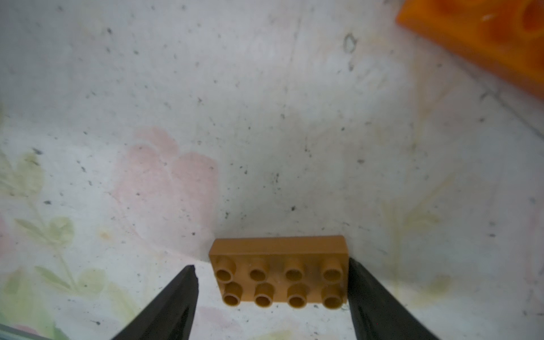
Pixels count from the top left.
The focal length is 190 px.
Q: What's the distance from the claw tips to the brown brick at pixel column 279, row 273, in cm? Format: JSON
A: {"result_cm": 0.7}
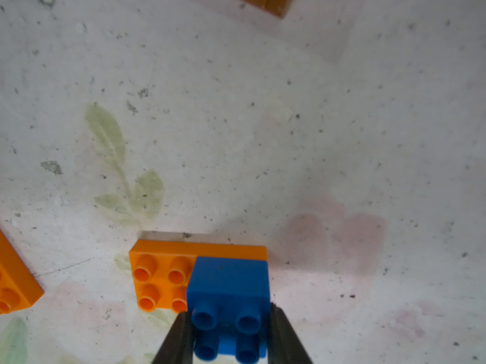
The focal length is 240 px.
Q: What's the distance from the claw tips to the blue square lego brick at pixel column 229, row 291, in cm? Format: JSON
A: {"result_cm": 1.8}
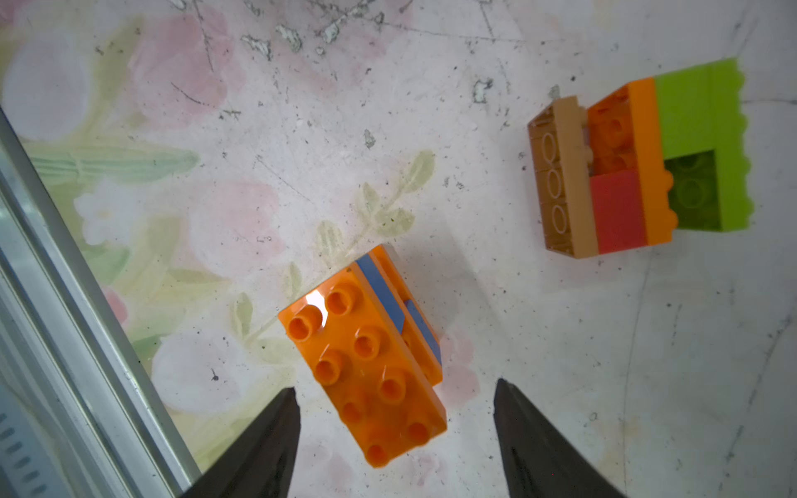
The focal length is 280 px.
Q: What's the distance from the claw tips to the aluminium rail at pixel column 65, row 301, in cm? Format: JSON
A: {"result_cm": 24.3}
